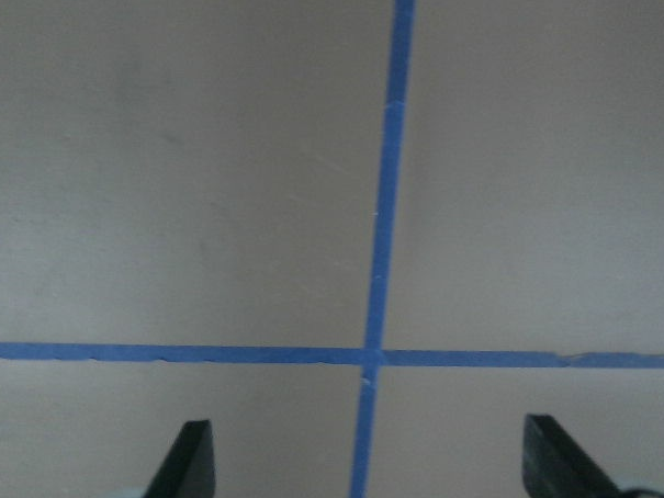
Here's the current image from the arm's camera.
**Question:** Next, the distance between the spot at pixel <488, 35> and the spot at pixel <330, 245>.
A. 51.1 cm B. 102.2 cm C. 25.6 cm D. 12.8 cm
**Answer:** D

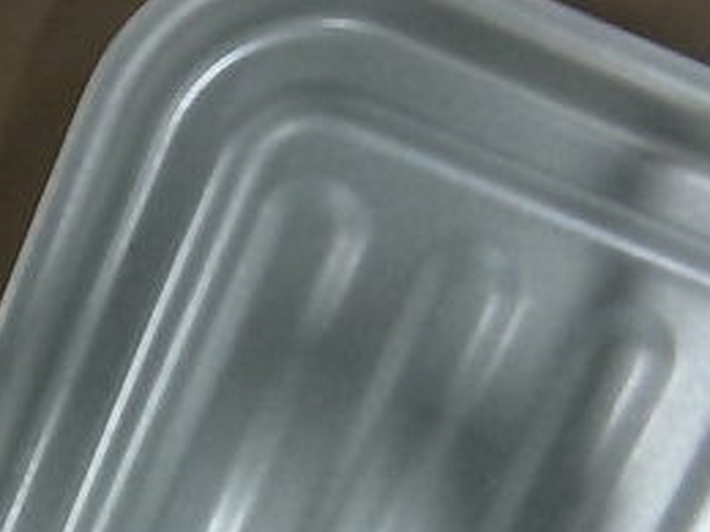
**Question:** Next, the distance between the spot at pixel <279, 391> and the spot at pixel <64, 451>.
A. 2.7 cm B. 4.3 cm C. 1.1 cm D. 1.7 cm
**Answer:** A

